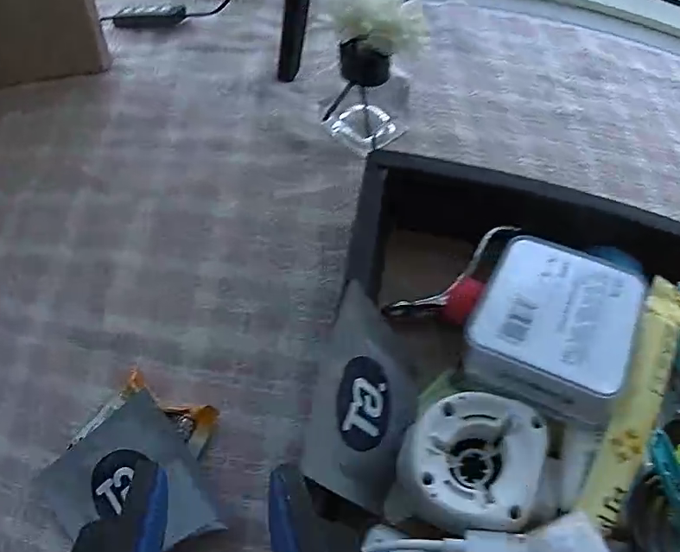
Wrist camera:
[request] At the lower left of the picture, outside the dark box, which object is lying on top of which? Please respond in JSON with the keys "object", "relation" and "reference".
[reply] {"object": "grey packet", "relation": "on", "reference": "orange wrapper"}
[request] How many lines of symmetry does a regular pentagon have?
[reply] Five
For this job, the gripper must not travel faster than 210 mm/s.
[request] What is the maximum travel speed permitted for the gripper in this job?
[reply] 210 mm/s
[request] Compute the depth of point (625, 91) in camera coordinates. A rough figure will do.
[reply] 14 inches.
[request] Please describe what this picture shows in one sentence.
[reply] A gripper is positioned above a plaid-patterned floor, where a dark open box holds assorted items and a grey packet lies to its left.
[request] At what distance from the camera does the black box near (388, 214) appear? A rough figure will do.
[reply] 10 inches.
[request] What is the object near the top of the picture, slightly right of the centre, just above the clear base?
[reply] Pale flowers in a black pot
